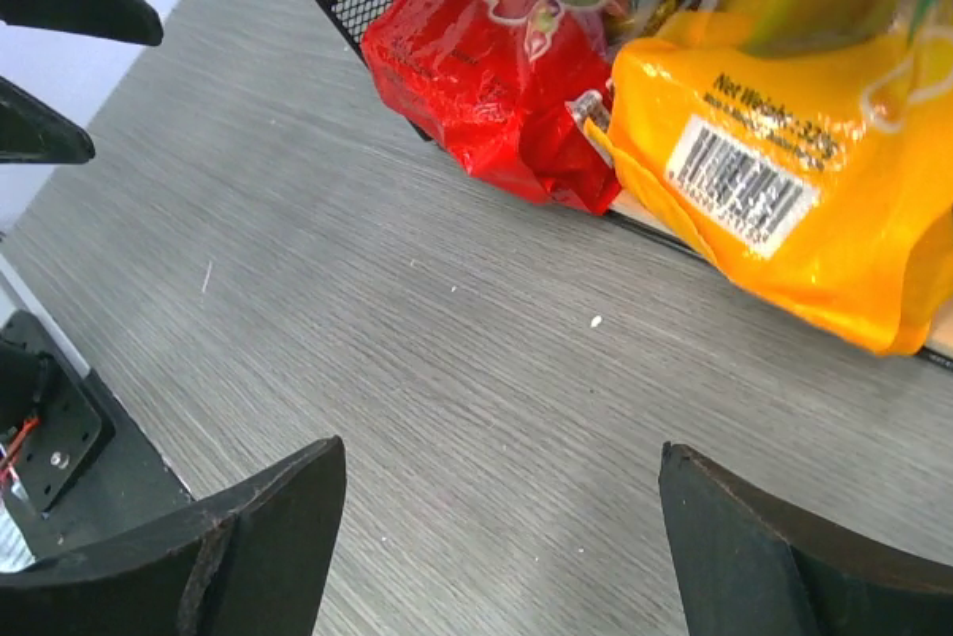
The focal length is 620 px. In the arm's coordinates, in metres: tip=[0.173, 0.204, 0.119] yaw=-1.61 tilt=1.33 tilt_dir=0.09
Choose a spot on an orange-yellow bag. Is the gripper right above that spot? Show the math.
Orange-yellow bag: at (841, 178)
Going straight down, the gripper lands at: (624, 531)
Gap right in the image ≈ 0.088 m
Gap up in the image ≈ 0.073 m
Image right, in the arm's axes = (cos(yaw), sin(yaw)) = (cos(-1.61), sin(-1.61)) = (-0.039, -0.999)
Image up, in the arm's axes = (-sin(yaw), cos(yaw)) = (0.999, -0.039)
Move = gap right × image right + gap up × image up = 0.088 × (-0.039, -0.999) + 0.073 × (0.999, -0.039) = (0.069, -0.091) m
New position = tip + move = (0.173, 0.204) + (0.069, -0.091) = (0.242, 0.113) m
Distance to move = √(0.069² + (-0.091)²) = 0.114 m
Lined up (within 0.02 m)? 0.114 ≥ 0.02, so no
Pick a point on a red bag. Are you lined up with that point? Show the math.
Red bag: at (484, 75)
Going straight down, the gripper lands at: (624, 531)
Gap right in the image ≈ -0.026 m
Gap up in the image ≈ 0.177 m
Image right, in the arm's axes = (cos(yaw), sin(yaw)) = (cos(-1.61), sin(-1.61)) = (-0.039, -0.999)
Image up, in the arm's axes = (-sin(yaw), cos(yaw)) = (0.999, -0.039)
Move = gap right × image right + gap up × image up = -0.026 × (-0.039, -0.999) + 0.177 × (0.999, -0.039) = (0.178, 0.019) m
New position = tip + move = (0.173, 0.204) + (0.178, 0.019) = (0.351, 0.223) m
Distance to move = √(0.178² + 0.019²) = 0.179 m
Lined up (within 0.02 m)? 0.179 ≥ 0.02, so no
